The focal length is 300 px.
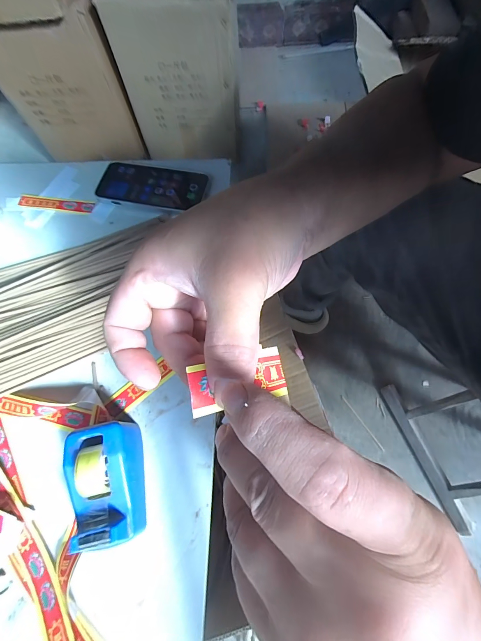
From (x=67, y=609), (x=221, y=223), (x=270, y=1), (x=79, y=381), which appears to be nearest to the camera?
(x=221, y=223)

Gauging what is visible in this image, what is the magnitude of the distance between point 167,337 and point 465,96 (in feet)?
0.937

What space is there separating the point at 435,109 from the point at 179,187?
314mm

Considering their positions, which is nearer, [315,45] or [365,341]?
[365,341]

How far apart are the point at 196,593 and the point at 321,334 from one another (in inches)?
24.29

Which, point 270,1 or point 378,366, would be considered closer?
point 378,366

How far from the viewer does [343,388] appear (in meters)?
0.741

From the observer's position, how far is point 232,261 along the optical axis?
135 millimetres

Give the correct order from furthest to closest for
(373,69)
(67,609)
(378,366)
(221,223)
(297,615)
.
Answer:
(378,366) → (373,69) → (67,609) → (221,223) → (297,615)

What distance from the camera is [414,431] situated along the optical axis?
2.241 ft

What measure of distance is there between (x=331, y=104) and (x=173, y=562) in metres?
1.384

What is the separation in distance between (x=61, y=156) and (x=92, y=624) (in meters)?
1.254

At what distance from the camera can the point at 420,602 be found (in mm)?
88

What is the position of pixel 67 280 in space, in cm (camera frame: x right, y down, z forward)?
(-21.6, -5.0, 37.3)

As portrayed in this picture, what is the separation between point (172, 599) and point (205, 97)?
1.072 m

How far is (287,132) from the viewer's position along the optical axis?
1126 mm

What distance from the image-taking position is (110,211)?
0.433m

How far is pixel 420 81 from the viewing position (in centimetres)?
24.2

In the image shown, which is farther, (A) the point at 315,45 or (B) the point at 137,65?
(A) the point at 315,45

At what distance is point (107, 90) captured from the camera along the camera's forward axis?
32.96 inches

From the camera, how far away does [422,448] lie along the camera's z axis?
0.673m

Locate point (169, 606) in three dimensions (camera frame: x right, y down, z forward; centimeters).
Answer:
(-6.1, 24.8, 25.9)

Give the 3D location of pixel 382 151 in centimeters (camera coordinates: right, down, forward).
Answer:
(10.8, -12.9, 22.8)
